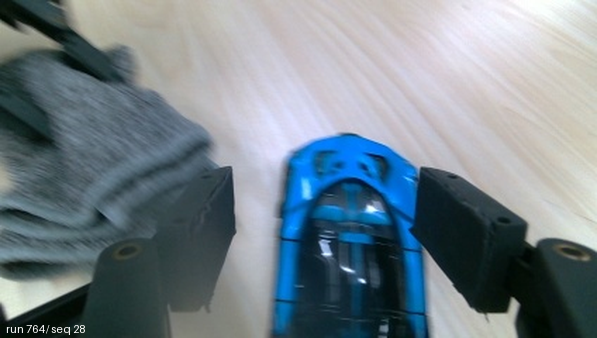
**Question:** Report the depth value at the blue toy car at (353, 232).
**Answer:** Its depth is about 5.1 in.

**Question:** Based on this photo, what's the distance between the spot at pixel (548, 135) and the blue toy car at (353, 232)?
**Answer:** Close to 5.8 in.

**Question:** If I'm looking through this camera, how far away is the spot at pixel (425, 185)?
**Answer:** The spot at pixel (425, 185) sits about 3.7 in away.

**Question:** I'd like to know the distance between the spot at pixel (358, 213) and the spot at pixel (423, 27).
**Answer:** About 6.6 in, straight-line.

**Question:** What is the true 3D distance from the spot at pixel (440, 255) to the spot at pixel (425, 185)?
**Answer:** My estimate is 0.8 in.

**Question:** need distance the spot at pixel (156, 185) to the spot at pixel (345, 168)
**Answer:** Estimated: 3.3 in.

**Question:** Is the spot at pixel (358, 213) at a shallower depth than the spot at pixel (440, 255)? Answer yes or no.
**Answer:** no

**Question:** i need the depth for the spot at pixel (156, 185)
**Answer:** 5.1 in.

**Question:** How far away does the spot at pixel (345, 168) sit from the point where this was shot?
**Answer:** Roughly 5.8 in.

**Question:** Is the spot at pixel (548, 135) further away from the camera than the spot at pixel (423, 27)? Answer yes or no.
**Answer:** no

